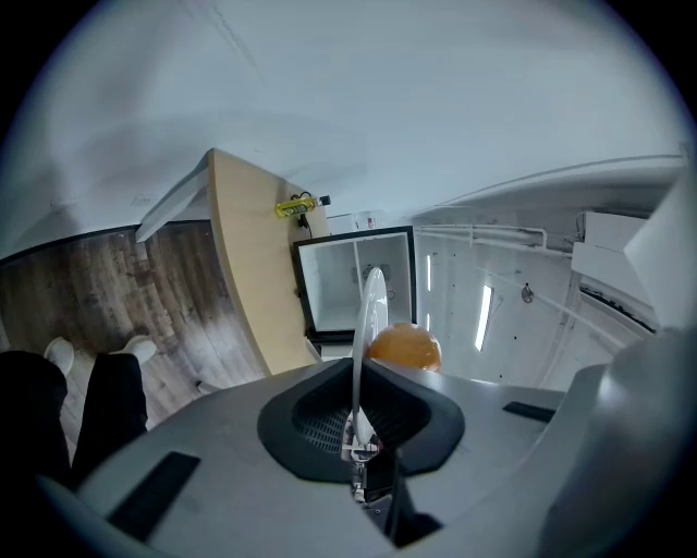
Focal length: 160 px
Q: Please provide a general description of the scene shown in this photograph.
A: The photograph is a wide fisheye view of an indoor room with pale walls, a dark wood-look floor and long ceiling lights. A light wood-coloured tabletop holds a yellow item and an open box-like object with a dark rim and a pale interior. A white, blade-like object and a rounded orange object appear near the gripper, and a person's dark-clad legs and pale shoes are visible at the lower left.
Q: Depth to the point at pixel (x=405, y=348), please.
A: 0.12 meters
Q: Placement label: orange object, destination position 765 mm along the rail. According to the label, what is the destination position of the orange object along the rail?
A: 765 mm
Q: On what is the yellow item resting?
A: On the light wood-coloured tabletop.
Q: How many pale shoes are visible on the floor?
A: Two pale shoes are visible.
